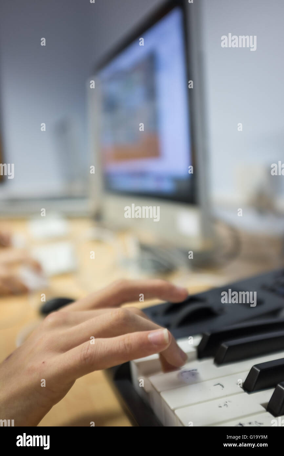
### i need the depth for the monitor screen near <148, 114>
80.8 cm

### What is the distance between the camera and the white piano key near <224, 409>?
36.5 cm

